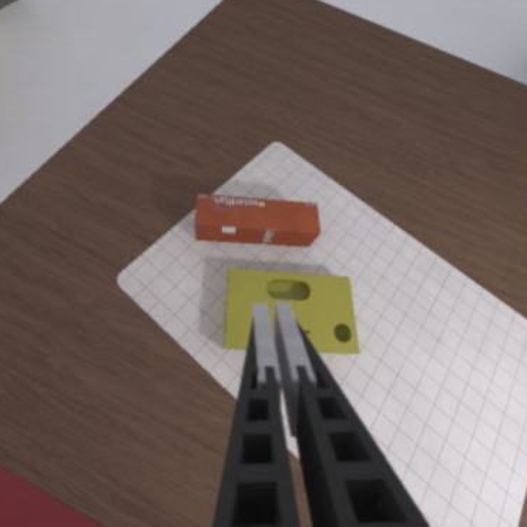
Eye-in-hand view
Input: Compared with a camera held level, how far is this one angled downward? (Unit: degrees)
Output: About 67 degrees
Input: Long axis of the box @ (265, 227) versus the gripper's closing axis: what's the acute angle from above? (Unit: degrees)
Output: About 2 degrees
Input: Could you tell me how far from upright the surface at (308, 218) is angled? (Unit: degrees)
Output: About 90 degrees
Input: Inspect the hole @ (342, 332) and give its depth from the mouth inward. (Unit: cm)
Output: About 1.7 centimeters
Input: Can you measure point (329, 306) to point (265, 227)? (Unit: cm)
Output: About 14.3 centimeters
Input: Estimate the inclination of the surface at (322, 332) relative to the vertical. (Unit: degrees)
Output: About 90 degrees
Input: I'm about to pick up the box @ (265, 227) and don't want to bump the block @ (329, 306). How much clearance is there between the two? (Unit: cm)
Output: About 5.2 centimeters
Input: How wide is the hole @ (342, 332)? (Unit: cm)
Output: About 2.5 centimeters
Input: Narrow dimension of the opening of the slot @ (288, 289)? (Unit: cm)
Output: About 2.9 centimeters
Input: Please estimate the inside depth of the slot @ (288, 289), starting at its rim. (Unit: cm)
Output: About 1.8 centimeters
